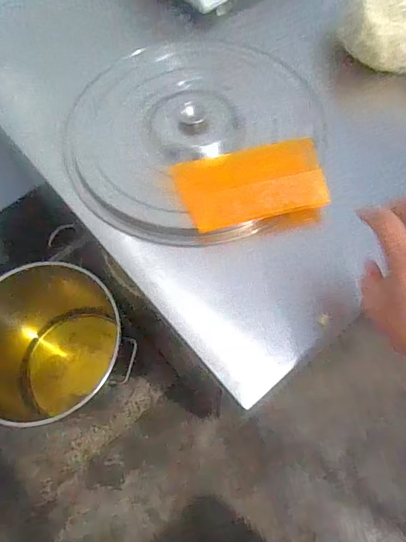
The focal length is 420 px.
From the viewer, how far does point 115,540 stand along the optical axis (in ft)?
3.646

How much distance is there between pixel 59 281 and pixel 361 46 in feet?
3.180

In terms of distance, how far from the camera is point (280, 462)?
1161 mm

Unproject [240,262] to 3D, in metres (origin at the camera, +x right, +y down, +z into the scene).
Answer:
(0.047, -0.011, 0.518)

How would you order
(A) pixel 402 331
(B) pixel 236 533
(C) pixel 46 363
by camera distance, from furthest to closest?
(C) pixel 46 363
(B) pixel 236 533
(A) pixel 402 331

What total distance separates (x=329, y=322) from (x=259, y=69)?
40.8 centimetres

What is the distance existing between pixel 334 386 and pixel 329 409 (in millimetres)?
68

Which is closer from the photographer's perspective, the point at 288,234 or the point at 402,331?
the point at 402,331

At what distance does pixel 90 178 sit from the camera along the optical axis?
22.16 inches

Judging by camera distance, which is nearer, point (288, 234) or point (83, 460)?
point (288, 234)

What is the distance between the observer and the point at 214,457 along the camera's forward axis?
1.178m

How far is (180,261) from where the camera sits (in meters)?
0.525

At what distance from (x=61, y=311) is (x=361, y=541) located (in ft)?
3.412

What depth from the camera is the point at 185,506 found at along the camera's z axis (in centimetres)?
114.8

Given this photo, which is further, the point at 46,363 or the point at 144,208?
the point at 46,363

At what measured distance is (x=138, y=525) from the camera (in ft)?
3.704

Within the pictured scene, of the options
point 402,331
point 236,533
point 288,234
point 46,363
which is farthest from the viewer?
point 46,363

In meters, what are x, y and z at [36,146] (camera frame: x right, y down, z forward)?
(-0.235, -0.176, 0.588)

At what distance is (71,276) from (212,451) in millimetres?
653

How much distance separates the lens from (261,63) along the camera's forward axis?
2.136 feet

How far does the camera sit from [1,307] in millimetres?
1139

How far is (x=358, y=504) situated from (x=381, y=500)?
65 mm

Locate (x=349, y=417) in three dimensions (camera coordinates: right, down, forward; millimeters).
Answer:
(423, 423, 1199)
